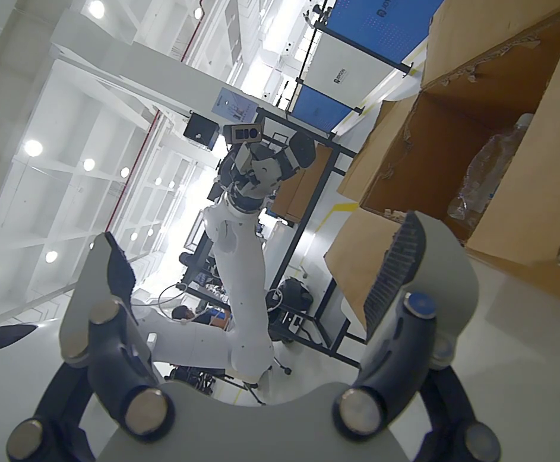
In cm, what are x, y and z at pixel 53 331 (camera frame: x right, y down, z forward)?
(-28.8, 13.0, 35.3)

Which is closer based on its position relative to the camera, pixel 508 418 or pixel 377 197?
pixel 508 418

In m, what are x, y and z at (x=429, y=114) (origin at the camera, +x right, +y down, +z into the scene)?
(0.276, -0.210, 0.515)

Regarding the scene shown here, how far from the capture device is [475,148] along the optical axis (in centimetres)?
53.1

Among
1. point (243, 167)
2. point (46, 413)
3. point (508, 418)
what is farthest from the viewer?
point (243, 167)

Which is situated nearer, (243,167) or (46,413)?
(46,413)

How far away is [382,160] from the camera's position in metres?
0.533

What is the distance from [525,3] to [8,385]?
657mm

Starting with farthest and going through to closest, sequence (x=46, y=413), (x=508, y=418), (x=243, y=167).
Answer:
(x=243, y=167) → (x=508, y=418) → (x=46, y=413)

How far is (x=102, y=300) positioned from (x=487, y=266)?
48.8 cm

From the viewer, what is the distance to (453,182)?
1.787 ft

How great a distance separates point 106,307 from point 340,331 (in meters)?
1.202

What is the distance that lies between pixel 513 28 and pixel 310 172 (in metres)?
0.869

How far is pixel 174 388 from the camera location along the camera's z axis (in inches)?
2.50

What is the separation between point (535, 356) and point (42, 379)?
0.526m

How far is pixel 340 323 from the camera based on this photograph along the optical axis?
47.88 inches

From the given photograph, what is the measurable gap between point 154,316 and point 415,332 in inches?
23.67

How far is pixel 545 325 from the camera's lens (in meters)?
0.315

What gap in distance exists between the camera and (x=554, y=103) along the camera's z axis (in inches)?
8.56

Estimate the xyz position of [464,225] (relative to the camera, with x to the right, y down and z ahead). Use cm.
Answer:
(29.6, -0.4, 46.7)

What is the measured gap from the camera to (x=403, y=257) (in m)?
0.091

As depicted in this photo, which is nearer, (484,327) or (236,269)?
(484,327)

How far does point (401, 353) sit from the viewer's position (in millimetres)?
71
